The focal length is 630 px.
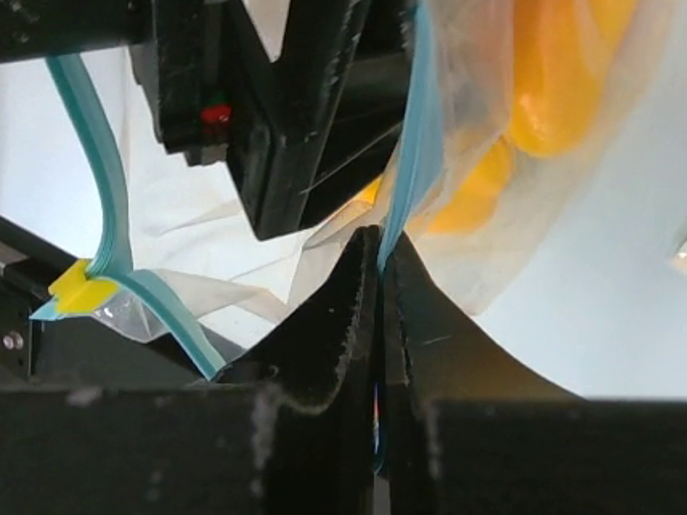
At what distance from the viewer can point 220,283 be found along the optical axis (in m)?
0.404

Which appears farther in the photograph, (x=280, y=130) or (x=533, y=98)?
(x=533, y=98)

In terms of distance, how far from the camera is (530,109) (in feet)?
0.898

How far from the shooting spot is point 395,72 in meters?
0.146

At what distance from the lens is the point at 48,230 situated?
1.518 feet

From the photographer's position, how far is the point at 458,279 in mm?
320

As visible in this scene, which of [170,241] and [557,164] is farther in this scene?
[170,241]

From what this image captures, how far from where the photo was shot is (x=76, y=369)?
47.2cm

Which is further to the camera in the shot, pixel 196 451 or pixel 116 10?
pixel 116 10

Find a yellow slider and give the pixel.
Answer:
(76,291)

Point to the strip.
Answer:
[413,162]

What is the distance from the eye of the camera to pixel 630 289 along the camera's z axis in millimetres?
286

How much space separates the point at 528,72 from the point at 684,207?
89 mm

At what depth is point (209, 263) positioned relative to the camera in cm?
40.3

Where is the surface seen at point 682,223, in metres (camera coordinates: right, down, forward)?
(0.144, -0.015, 0.267)

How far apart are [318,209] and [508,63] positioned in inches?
5.35

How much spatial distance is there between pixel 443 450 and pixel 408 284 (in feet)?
0.251

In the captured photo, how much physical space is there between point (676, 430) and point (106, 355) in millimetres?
462

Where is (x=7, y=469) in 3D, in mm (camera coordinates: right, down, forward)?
(-18, 11, 35)
